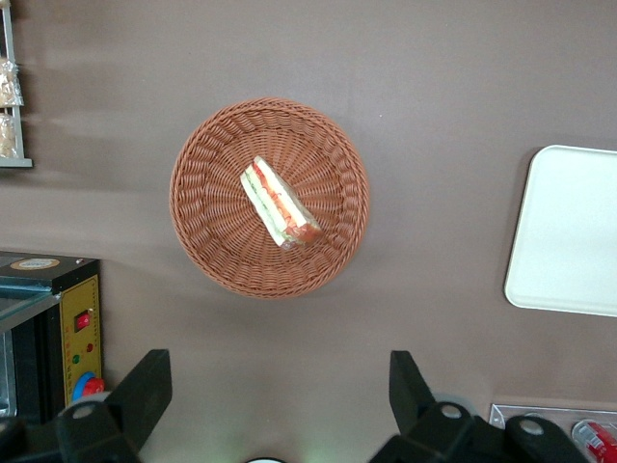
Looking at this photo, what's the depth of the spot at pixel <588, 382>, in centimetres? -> I'd estimate 65.4 cm.
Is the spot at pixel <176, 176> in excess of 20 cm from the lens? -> yes
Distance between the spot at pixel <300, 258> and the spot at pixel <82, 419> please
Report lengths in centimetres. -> Around 50.3 cm.
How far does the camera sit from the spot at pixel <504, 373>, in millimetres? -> The spot at pixel <504, 373> sits about 653 mm away.
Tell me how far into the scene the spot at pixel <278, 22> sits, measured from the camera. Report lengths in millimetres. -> That's 551 mm.
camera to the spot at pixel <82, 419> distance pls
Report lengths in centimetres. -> I'd say 10.1 cm.
